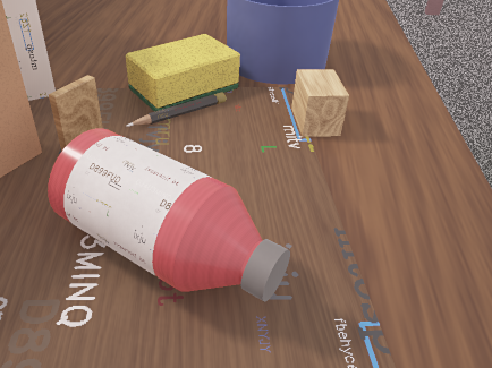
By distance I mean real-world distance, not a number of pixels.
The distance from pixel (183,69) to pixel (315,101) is 5.0 in.
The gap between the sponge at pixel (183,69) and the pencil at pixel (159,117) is 0.2 in.
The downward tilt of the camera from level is 40°.
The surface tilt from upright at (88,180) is 48°.
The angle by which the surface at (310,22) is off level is 89°.
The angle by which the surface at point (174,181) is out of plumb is 88°.
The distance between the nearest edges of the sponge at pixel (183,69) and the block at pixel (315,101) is 2.5 in.
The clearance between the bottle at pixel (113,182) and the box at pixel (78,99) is 2.5 in.
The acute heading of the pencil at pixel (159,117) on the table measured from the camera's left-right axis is 35°.
